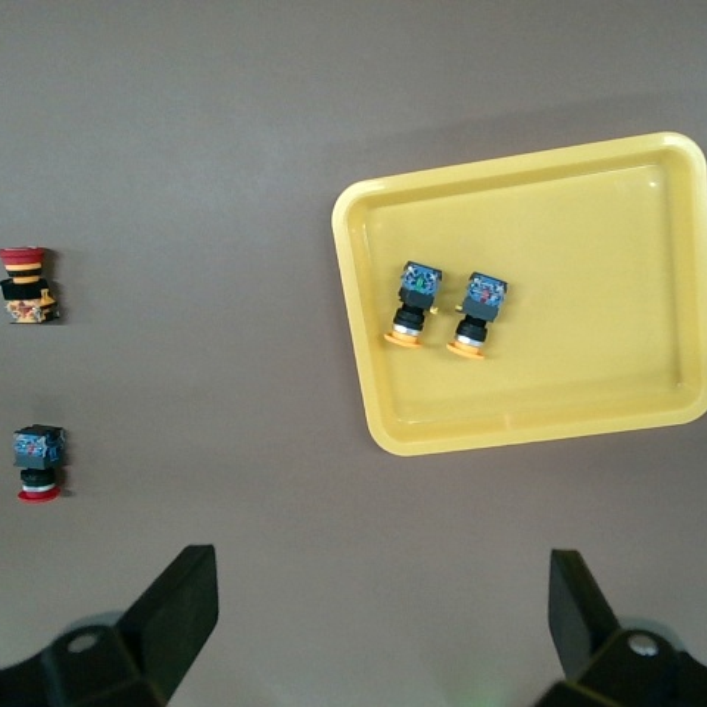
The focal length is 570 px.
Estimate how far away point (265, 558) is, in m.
0.634
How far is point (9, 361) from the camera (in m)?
0.606
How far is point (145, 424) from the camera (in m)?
0.610
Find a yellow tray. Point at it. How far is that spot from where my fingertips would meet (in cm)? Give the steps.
Where the fingertips would meet: pixel (390, 563), depth: about 16.4 cm
Yellow tray: pixel (592, 231), depth: about 53.2 cm
Ahead = object depth - fingertip depth = 53.2 - 16.4 = 36.8 cm
Right of the fingertips: about 16.5 cm
Down from the fingertips: about -17.6 cm
Straight-line distance = sqrt(ahead^2 + right^2 + down^2) = sqrt(36.8^2 + 16.5^2 + (-17.6)^2) = 44.0 cm
